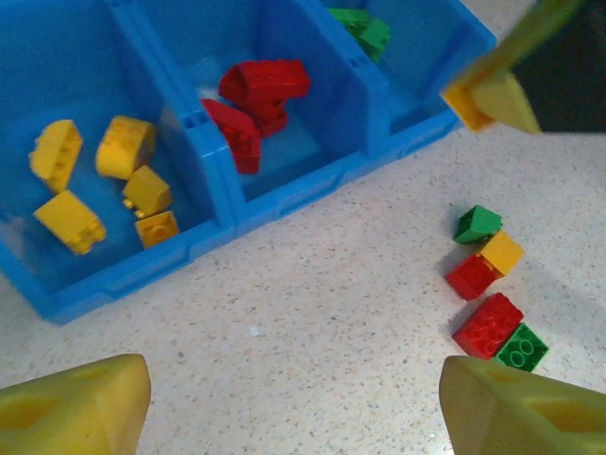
### To center the blue tray located at [101, 58] on the gripper's axis, what sideways and vertical motion is required in meters?
left by 0.187; up by 0.056

### For alignment with the red two-by-two brick located at [497, 319], would you move the gripper left or right?
right

### How far is the green lego located at [524, 349] laterally from where the fingertips are in meters?
right by 0.214

### Is the gripper going to be short of the yellow lego located at [65, 215] even after moving 0.09 m in the direction it points? Write 1 for yes and 0 for no.
1

### side-to-side offset of the yellow lego located at [65, 215] from fingertips
(Unit: meters)
left by 0.187

### how far in front of the tool tip is the green lego located at [524, 349], along the approach
(Unit: meters)
0.204

